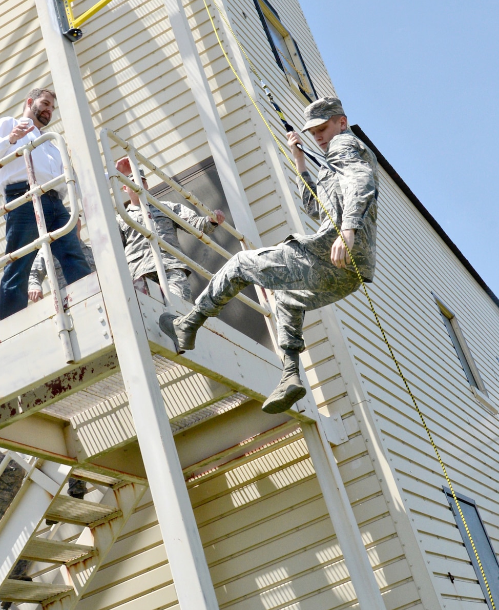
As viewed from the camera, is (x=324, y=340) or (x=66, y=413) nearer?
(x=66, y=413)

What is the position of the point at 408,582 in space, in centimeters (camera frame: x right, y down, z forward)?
(116, 203, 666)

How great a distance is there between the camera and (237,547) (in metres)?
7.10

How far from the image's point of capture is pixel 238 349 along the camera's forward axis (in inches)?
242

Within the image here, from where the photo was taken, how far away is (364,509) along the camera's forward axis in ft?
22.7

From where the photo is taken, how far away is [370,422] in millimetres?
7151

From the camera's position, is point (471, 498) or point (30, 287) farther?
point (471, 498)

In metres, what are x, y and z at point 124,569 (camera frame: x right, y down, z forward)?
(-1.04, 2.17, 7.36)

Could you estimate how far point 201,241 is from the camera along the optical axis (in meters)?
7.22

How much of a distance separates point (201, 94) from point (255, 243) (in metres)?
1.58

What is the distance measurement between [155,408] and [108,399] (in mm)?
1206

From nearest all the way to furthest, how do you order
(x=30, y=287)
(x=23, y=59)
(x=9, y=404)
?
(x=9, y=404)
(x=30, y=287)
(x=23, y=59)

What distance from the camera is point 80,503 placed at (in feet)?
21.3

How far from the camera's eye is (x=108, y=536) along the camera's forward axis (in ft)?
23.0

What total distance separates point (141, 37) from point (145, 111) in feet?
2.87

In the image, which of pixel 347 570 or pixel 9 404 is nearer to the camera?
pixel 9 404

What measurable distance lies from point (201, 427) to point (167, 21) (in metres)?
4.27

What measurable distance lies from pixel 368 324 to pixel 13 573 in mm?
4065

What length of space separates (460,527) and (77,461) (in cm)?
441

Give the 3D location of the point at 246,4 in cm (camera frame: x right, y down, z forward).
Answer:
(-3, -348, 992)

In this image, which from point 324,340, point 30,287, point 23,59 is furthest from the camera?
point 23,59

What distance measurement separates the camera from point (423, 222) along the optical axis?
1591 centimetres

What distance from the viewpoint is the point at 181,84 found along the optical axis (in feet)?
27.9
